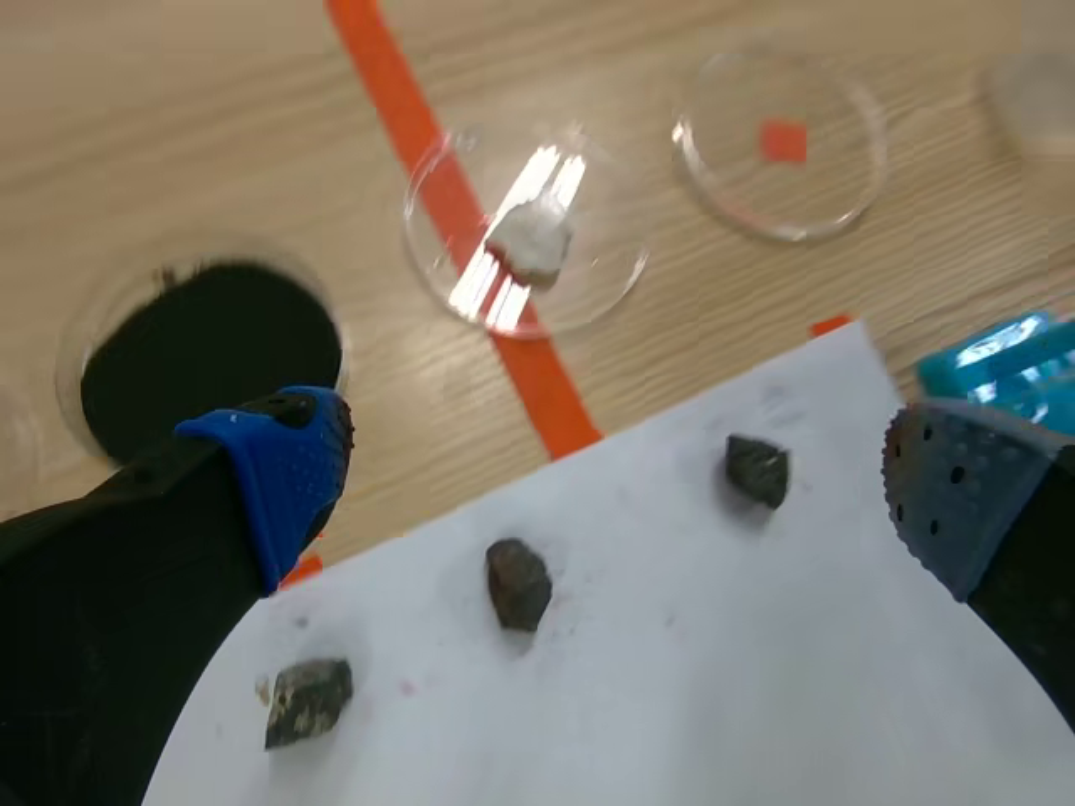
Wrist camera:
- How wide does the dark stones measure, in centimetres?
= 2
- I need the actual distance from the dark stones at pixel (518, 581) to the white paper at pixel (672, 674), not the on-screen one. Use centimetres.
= 6
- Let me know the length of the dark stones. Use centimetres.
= 3
